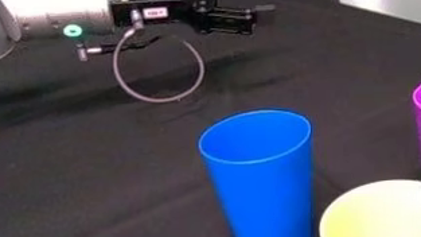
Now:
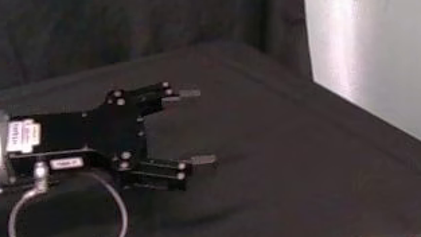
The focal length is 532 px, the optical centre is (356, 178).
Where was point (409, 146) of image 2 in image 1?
out of view
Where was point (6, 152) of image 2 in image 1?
[109, 0]
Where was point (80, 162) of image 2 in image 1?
[165, 12]
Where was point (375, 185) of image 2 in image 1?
[408, 55]
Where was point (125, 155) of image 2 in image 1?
[202, 2]
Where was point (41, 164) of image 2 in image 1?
[135, 12]
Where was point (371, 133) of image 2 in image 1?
[401, 29]
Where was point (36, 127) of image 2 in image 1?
out of view
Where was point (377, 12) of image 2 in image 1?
out of view
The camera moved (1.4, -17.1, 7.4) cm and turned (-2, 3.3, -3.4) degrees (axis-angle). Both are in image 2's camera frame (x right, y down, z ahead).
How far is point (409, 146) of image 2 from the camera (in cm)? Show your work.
Same point in image 1: out of view, so can't triangulate
Depth by eye: about 62.0 cm
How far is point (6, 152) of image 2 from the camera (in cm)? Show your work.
Same point in image 1: (109, 0)
Lens distortion: too large to triangulate
Depth by eye: about 38.3 cm
